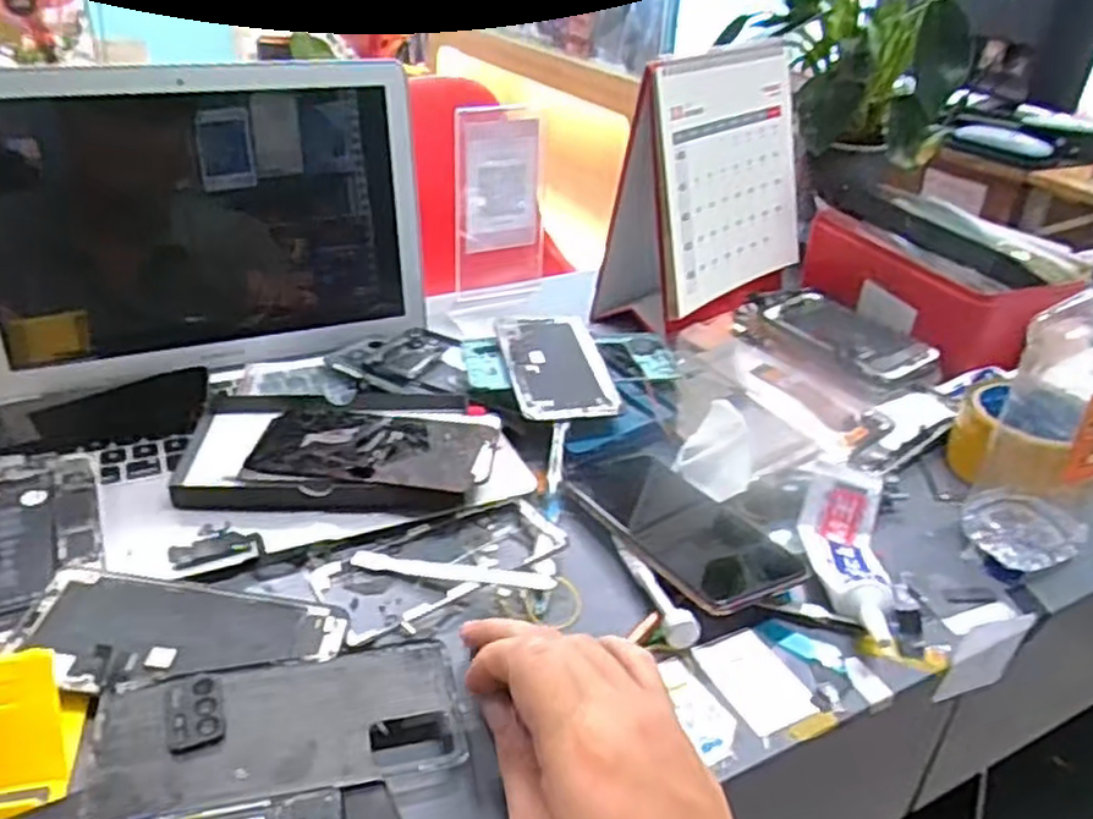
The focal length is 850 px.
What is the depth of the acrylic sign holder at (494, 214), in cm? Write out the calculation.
Endpoints: (498, 105), (498, 289)
True size: about 16.3 cm
Apparent size = 289 - 105 = 184 px
Distance from the camera = focal length * true size / apparent size = 850 * 16.3 / 184 = 75.3 cm
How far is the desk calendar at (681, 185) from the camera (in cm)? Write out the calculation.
Endpoints: (727, 45), (671, 332)
True size: about 26.4 cm
Apparent size = sqrt((727 - 671)^2 + (332 - 45)^2) = 292 px
Distance from the camera = focal length * true size / apparent size = 850 * 26.4 / 292 = 76.8 cm
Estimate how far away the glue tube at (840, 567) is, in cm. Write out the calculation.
Endpoints: (855, 470), (873, 641)
True size: about 10.0 cm
Apparent size = sqrt((873 - 855)^2 + (641 - 470)^2) = 172 px
Distance from the camera = focal length * true size / apparent size = 850 * 10.0 / 172 = 49.4 cm
